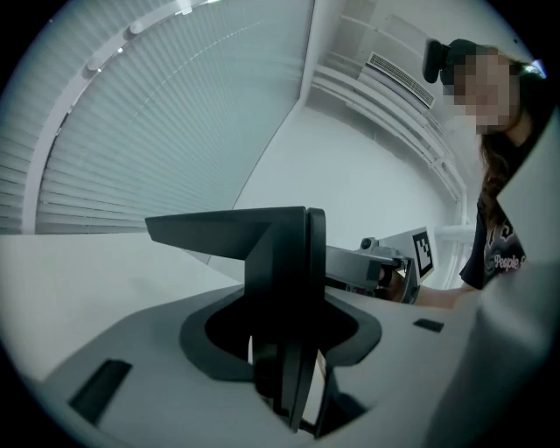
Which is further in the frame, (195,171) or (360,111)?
(360,111)

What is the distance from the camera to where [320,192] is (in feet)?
4.123

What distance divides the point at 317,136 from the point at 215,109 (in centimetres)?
128.3

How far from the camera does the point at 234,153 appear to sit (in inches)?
27.24

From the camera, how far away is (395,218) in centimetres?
127.7

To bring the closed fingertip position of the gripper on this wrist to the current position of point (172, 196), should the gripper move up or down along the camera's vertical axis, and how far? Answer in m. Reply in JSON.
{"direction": "up", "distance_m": 0.154}

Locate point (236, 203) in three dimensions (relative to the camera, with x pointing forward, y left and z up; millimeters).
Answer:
(1075, 363, 159)

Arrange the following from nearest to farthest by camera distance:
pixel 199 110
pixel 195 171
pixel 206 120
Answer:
pixel 199 110
pixel 206 120
pixel 195 171

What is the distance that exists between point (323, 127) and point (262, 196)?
3.801 feet

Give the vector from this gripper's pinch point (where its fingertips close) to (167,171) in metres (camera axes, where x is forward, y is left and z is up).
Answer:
(0.245, 0.392, 0.226)

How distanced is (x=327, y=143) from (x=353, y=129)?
50.4 centimetres

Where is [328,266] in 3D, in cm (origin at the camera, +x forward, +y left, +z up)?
(11.0, -4.3, -3.9)

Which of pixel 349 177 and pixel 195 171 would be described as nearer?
pixel 195 171

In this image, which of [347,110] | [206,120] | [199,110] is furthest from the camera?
[347,110]

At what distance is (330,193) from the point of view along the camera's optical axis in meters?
1.262

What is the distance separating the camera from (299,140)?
1313 mm

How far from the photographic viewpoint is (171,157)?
0.344 meters

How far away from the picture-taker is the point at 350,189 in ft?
4.196

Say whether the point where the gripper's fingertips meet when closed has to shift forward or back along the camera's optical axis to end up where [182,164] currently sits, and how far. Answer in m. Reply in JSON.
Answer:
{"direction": "forward", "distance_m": 0.292}

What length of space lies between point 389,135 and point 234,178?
2.264 metres

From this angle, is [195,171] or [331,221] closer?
[195,171]

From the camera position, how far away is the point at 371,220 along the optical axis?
1.257m

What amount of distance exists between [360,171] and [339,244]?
2.829ft

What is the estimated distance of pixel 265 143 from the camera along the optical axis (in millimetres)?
1022

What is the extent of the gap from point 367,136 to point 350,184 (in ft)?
2.831

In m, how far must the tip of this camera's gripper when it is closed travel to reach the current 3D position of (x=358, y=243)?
1.382

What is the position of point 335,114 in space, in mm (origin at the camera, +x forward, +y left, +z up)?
(1400, -749, 1454)
